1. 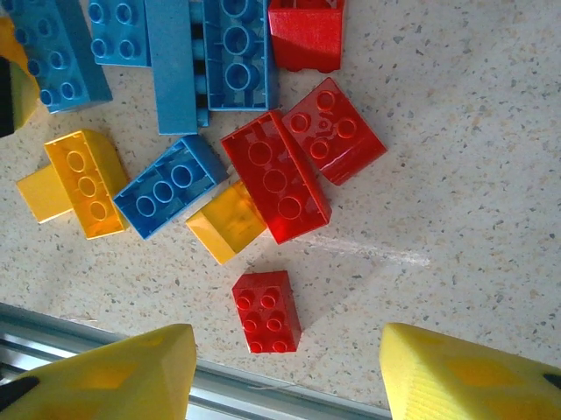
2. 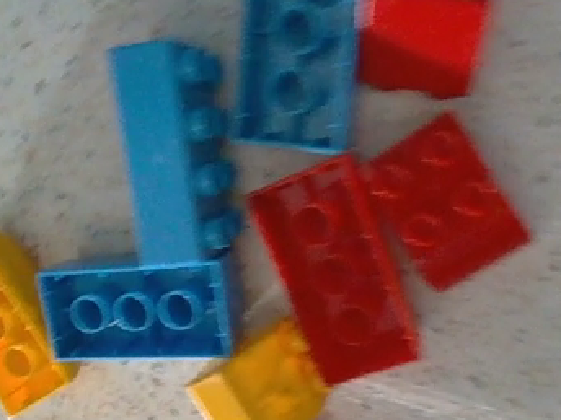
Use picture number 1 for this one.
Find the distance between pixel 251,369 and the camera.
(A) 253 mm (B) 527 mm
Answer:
A
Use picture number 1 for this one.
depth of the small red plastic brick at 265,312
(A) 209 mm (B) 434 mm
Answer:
A
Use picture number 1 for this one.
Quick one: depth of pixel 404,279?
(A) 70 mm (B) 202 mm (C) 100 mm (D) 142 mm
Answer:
B
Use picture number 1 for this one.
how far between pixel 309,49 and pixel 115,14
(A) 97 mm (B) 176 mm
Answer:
A
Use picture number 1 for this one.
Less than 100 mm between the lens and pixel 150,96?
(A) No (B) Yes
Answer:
A
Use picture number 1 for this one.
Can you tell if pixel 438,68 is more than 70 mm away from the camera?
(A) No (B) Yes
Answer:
B
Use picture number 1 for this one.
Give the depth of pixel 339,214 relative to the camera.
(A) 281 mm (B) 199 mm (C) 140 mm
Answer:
B
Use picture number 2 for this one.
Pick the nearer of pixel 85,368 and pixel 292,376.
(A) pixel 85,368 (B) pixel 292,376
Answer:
B
